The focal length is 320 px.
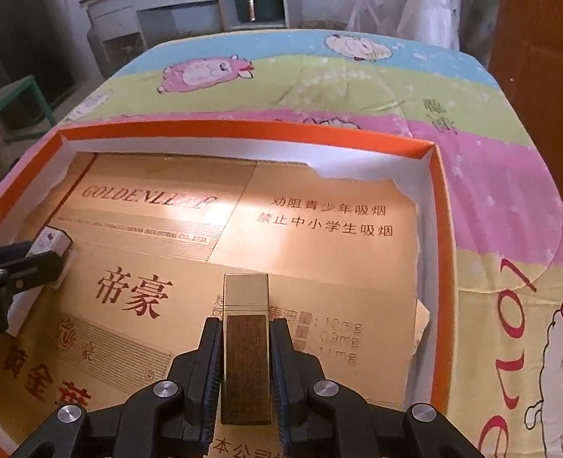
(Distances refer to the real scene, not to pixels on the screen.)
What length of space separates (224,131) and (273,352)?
0.14 m

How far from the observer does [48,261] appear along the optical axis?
0.15 m

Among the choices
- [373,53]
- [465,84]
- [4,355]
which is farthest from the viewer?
[373,53]

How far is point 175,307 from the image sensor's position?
144mm

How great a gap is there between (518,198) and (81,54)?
293.4 centimetres

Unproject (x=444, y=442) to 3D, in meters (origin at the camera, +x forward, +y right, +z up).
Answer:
(0.054, 0.039, -0.048)

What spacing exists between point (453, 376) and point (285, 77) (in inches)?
11.80

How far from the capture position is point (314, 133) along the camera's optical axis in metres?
0.18

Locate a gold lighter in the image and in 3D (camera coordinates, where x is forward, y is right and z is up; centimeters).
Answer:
(247, 356), at (10.9, -1.2, -4.6)

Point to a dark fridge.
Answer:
(1, 27)

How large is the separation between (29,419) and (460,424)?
0.21 meters

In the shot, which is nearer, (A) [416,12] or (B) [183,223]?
(B) [183,223]

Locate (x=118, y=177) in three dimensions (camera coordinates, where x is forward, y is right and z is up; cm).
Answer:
(21.4, -12.1, 4.0)

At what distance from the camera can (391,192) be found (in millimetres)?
179

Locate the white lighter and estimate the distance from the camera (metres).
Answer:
(50,243), 0.159 metres

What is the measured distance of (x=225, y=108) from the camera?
0.27 meters

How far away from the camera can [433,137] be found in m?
0.23

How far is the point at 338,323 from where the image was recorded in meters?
0.13

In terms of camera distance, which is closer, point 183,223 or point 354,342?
point 354,342

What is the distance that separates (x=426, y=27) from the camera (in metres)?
0.95
